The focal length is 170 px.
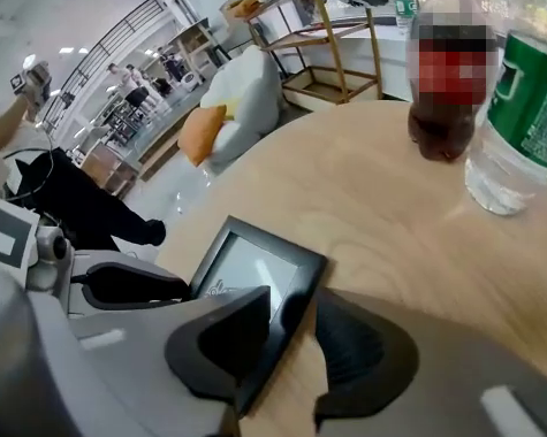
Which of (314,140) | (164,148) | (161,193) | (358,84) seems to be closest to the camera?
(314,140)

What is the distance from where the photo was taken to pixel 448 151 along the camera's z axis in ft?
0.33

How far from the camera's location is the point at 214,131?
984mm

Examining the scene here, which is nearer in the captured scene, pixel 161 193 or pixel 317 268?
pixel 317 268

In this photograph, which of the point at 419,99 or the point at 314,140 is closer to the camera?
the point at 419,99

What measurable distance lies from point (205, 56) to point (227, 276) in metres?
3.28

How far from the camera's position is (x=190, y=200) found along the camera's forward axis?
4.223 feet

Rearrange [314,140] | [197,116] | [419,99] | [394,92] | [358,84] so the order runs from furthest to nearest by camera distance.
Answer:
[197,116], [358,84], [394,92], [314,140], [419,99]

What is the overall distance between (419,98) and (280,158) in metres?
0.16

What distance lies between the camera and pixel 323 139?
192 millimetres

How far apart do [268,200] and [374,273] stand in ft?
0.41

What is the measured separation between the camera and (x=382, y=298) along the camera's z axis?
4.10 inches

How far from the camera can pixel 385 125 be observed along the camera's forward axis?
0.519 feet

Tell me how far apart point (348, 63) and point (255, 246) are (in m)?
1.16

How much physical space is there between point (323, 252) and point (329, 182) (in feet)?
0.23

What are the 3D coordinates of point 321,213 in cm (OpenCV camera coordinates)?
(4.3, -0.5, 15.2)

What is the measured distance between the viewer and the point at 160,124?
7.183 ft

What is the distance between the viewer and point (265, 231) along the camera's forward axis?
164 mm

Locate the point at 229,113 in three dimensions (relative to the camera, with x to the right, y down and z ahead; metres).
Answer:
(-0.338, -0.767, 1.151)

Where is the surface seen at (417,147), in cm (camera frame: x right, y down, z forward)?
(14.1, -6.9, 12.9)

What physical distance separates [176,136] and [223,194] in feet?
7.16

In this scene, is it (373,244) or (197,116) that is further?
(197,116)

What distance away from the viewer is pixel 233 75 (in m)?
1.12
